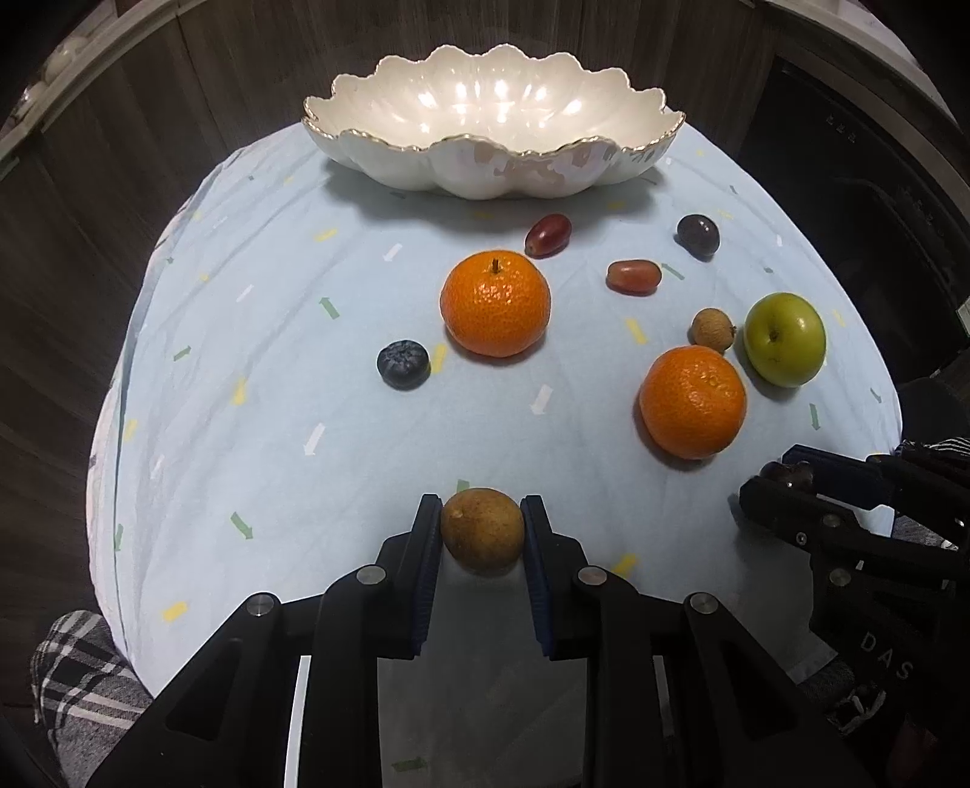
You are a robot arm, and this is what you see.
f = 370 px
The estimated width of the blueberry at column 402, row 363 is 2.2 centimeters.
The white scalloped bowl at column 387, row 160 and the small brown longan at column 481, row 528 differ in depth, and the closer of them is the small brown longan.
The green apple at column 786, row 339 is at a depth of 12.8 centimeters.
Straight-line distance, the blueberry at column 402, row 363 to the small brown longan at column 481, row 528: 8.0 centimeters.
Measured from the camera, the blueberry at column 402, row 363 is 15.1 centimeters away.
